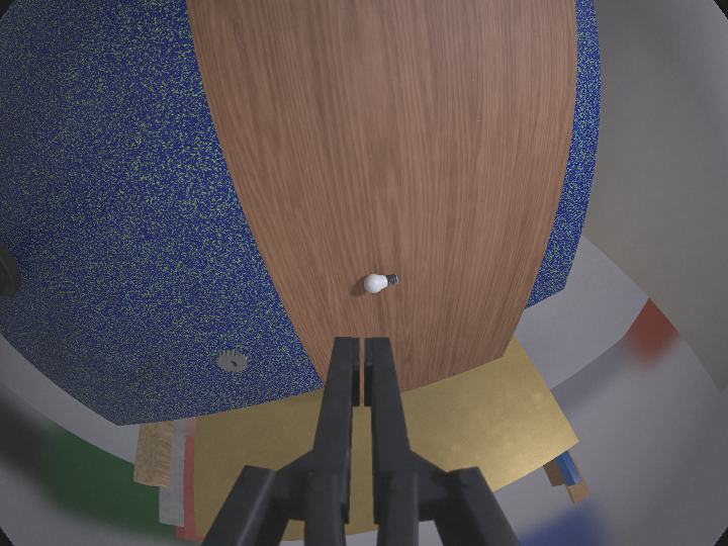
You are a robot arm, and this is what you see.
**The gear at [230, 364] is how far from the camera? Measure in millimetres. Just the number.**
327

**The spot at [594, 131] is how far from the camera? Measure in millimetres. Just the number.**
228

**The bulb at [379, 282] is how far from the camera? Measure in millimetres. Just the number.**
277

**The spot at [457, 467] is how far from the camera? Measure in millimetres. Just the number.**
506

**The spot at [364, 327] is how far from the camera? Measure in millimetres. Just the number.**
342

